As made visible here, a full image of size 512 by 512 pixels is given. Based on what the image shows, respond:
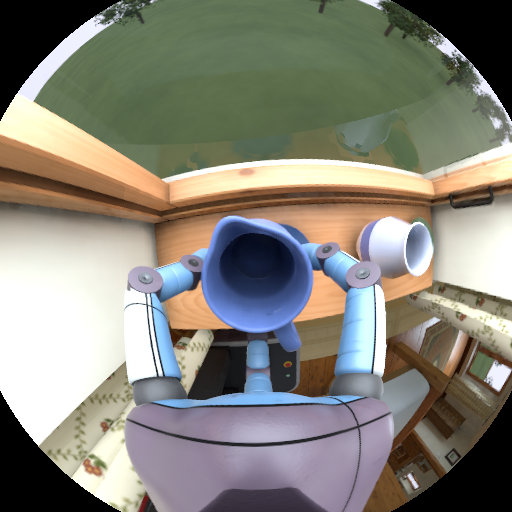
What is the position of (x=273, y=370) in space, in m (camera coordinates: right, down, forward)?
(0.105, 0.690, 0.891)

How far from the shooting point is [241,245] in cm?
18.1

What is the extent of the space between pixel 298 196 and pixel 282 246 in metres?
0.155

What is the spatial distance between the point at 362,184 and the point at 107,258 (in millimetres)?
422

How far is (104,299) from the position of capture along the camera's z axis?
0.172 metres

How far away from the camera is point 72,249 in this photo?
124 mm

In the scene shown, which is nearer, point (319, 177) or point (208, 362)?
point (319, 177)

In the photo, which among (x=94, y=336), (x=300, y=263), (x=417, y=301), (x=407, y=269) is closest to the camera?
(x=300, y=263)

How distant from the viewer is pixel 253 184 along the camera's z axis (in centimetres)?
24.6

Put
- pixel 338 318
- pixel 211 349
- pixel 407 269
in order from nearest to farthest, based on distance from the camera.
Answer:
pixel 407 269 → pixel 211 349 → pixel 338 318

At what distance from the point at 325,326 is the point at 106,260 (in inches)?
50.41

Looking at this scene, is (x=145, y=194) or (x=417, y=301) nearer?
(x=145, y=194)

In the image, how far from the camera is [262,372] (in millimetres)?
109

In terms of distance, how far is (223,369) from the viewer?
701mm

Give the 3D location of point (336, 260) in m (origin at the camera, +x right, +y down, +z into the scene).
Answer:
(0.044, 0.002, 0.087)

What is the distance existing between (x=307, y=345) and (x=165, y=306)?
1.124 meters

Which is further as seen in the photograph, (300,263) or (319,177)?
(319,177)

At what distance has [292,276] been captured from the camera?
151mm

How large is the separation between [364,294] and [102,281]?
0.281 metres

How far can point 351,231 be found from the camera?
324 millimetres

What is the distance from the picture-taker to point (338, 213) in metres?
0.322

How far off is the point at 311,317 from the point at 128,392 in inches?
16.32

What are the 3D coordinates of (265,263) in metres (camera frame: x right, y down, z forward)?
(0.010, 0.008, 0.184)
